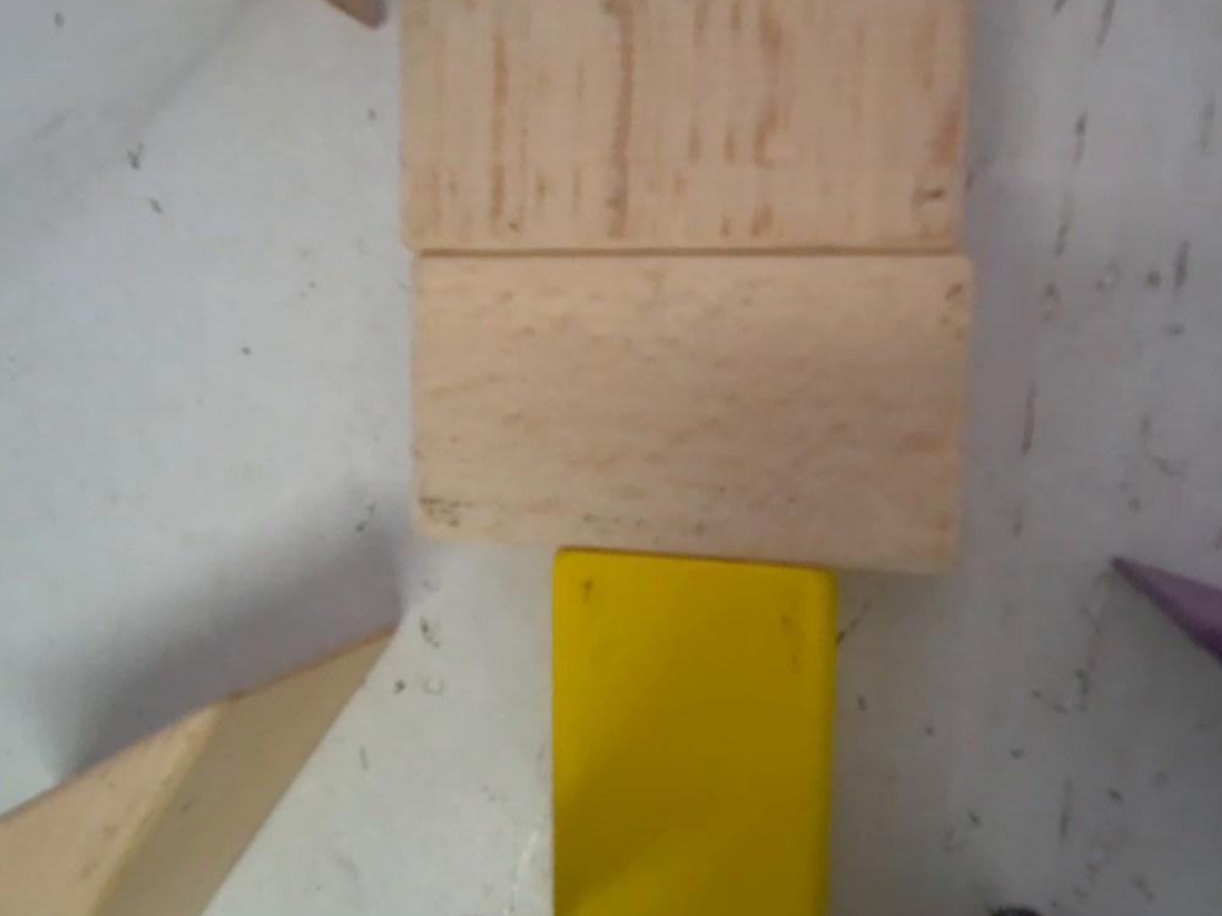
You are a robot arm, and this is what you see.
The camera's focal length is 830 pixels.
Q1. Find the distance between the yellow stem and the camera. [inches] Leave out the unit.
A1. 3.7

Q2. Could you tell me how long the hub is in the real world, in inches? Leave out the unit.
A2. 2.4

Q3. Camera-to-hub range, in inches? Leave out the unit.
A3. 3.5

